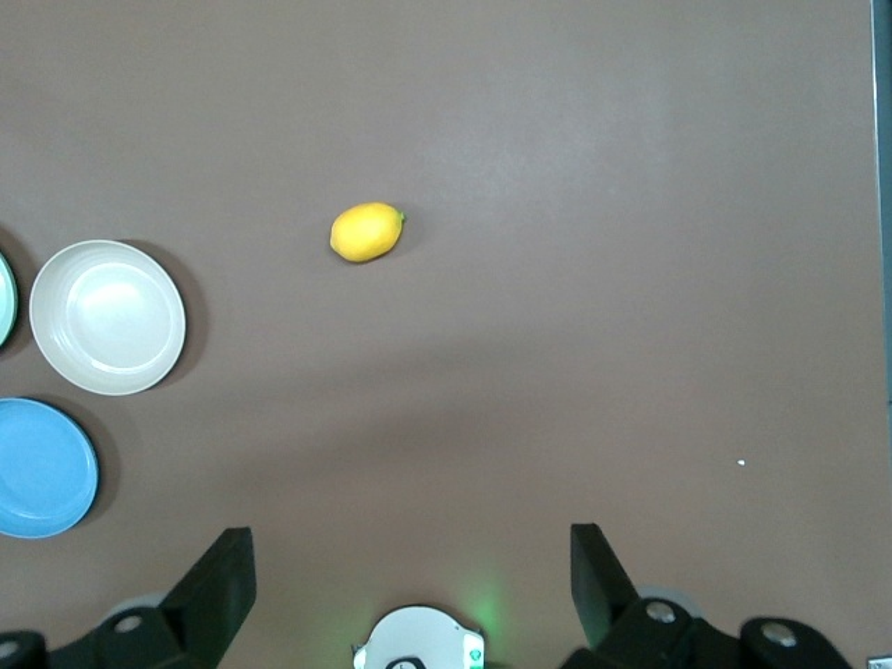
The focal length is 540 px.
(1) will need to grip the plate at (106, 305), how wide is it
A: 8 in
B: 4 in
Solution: A
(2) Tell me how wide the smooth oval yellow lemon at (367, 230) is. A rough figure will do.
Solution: 3 in.
